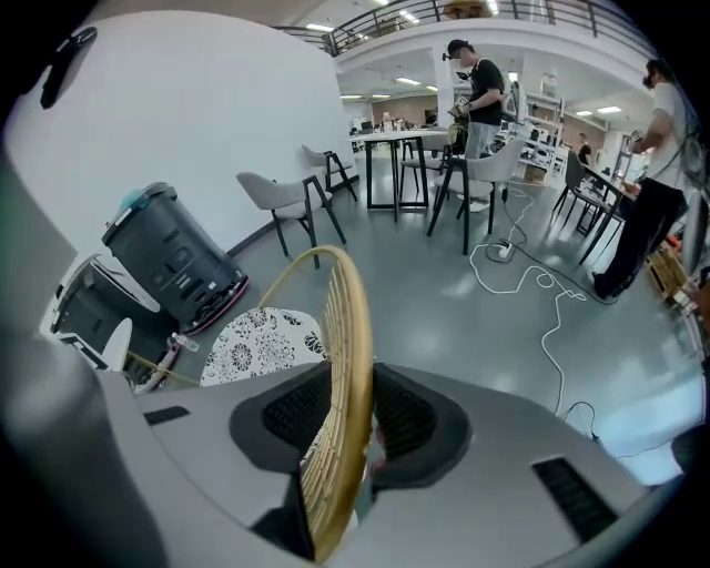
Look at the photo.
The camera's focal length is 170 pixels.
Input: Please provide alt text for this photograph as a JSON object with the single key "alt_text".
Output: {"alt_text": "Fisheye view of a gripper holding a yellow-rimmed object in a large room with tables, grey chairs and several people."}
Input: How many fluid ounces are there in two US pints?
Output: There are 32 US fluid ounces in two US pints.
Input: From the camera's point of view, is the round black-and-white floral seat seen at (261,344) more than 700 millimetres away? Return JSON.
Output: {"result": false}
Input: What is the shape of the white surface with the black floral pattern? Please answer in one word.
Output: Round
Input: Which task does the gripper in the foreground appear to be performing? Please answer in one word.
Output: Grasping
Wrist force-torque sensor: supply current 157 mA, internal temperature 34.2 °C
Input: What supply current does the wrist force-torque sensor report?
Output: The reported supply current is 157 mA.
